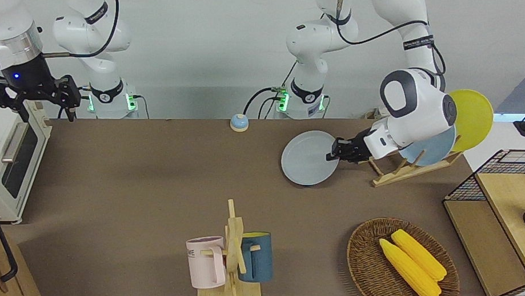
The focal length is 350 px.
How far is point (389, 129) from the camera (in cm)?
87.3
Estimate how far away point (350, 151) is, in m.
0.997
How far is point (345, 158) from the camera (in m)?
1.049
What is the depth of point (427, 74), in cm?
84.7
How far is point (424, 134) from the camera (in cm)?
82.5
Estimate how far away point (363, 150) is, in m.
0.953
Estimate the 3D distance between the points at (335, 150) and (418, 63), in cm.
29.7
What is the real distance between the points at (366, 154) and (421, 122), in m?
0.174
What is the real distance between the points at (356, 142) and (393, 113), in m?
0.135
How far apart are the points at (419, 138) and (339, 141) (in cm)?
20.1
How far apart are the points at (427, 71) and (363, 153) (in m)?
0.246
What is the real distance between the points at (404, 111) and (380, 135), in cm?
8.0
